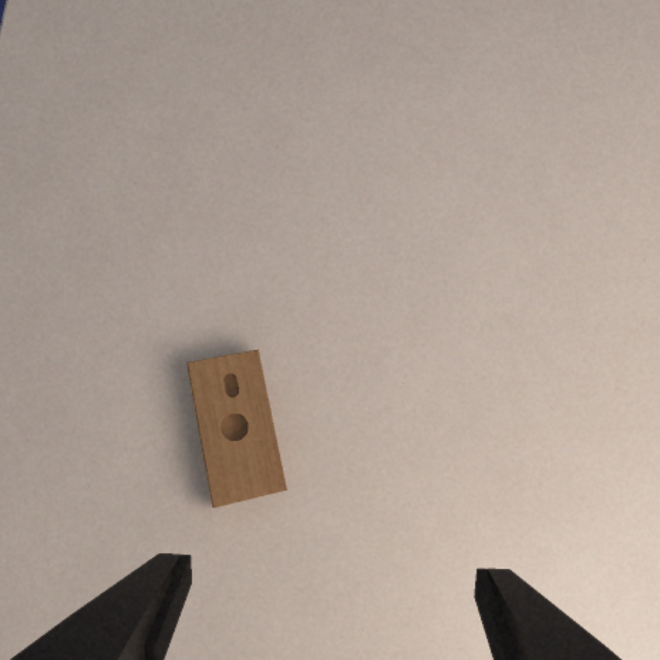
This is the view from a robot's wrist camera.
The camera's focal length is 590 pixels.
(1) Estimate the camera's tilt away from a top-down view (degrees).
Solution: 19 degrees
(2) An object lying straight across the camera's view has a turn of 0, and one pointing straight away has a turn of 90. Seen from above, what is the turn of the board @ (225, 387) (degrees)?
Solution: 77 degrees
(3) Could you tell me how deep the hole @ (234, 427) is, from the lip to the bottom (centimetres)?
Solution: 0.6 centimetres
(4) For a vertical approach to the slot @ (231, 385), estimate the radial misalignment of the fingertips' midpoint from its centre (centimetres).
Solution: 7.1 centimetres
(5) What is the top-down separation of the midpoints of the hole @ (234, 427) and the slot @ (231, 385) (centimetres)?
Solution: 2.2 centimetres
